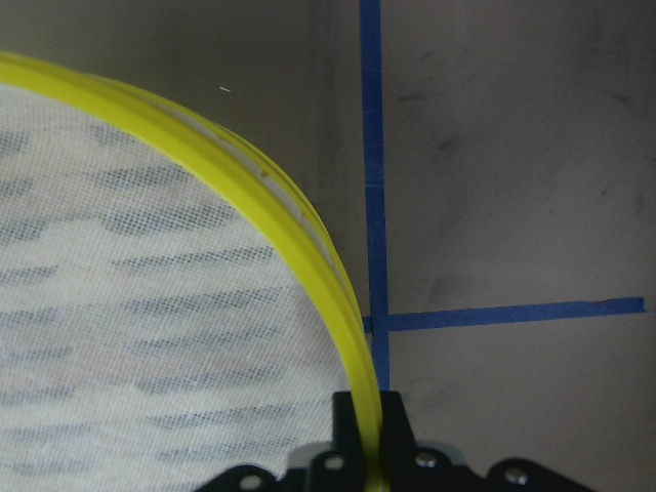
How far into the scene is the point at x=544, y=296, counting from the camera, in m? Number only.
0.267
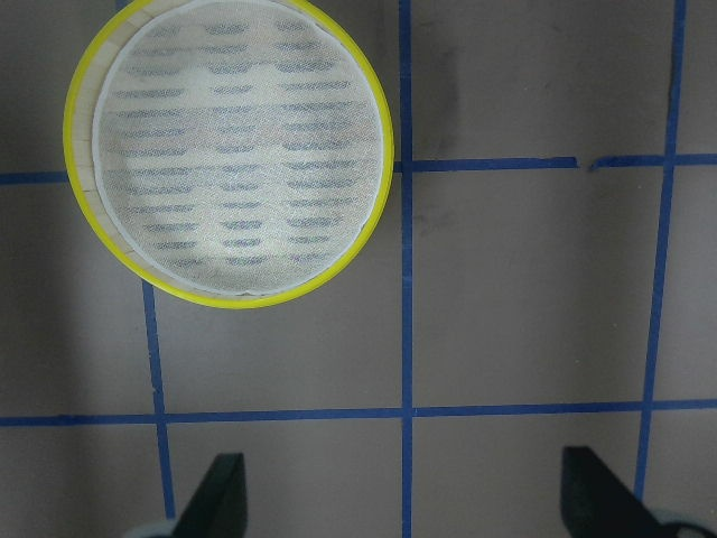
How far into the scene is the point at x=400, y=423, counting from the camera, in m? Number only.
0.516
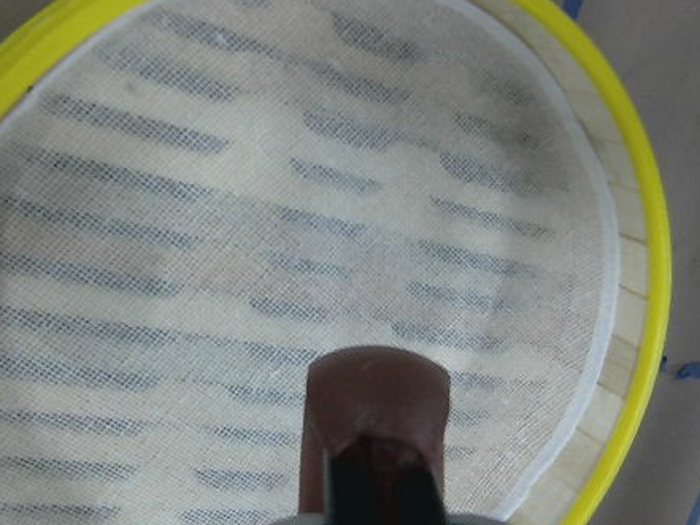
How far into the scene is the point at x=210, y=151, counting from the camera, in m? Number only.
0.200
